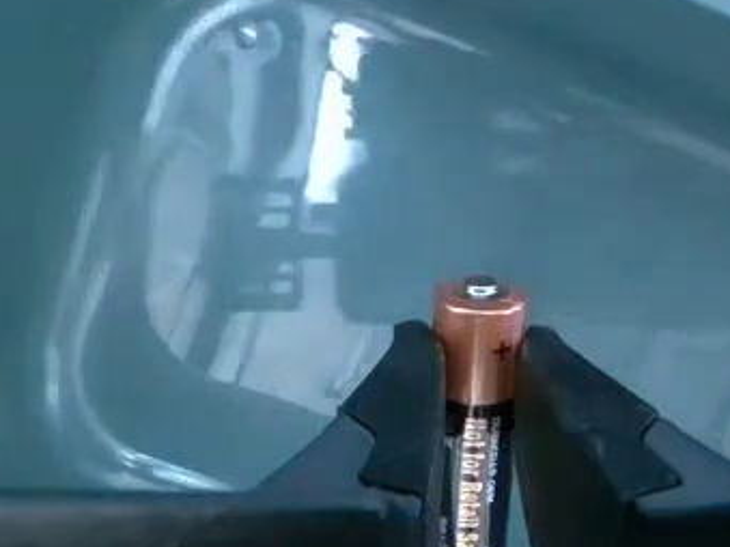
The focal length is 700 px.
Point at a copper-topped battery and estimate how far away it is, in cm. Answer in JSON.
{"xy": [481, 309], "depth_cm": 9.3}
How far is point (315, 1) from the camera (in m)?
0.125
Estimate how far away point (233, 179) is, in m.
0.133
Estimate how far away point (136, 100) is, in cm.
12.8
